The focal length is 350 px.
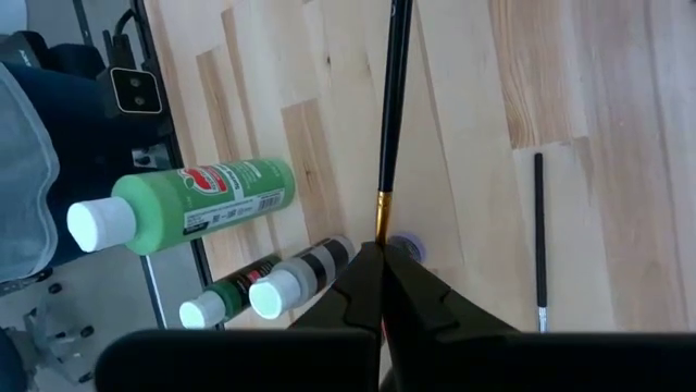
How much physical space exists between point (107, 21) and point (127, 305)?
1498 millimetres

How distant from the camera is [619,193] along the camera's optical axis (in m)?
0.213

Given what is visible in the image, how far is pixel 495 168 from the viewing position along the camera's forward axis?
243 mm

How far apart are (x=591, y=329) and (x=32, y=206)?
2.744 ft

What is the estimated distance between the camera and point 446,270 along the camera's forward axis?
0.889 feet

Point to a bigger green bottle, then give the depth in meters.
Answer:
(201, 196), 0.228 meters

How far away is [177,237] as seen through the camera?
0.217m

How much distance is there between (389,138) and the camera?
9.7 cm

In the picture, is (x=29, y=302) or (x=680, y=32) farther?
(x=29, y=302)

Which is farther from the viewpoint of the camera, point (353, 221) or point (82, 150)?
point (82, 150)

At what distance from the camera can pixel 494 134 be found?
239mm

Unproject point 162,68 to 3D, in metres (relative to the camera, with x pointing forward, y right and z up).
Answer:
(0.370, -0.196, 0.137)

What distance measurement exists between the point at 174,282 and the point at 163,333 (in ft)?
6.537

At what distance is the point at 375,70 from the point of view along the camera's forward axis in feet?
0.880

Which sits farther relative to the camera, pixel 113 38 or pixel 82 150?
pixel 82 150

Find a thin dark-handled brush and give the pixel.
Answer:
[393,98]

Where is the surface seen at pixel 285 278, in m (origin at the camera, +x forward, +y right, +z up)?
(0.233, -0.042, -0.052)

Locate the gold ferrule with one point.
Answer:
(380,218)

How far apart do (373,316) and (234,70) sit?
32.0 cm

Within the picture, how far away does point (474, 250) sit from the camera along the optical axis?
25.8 cm
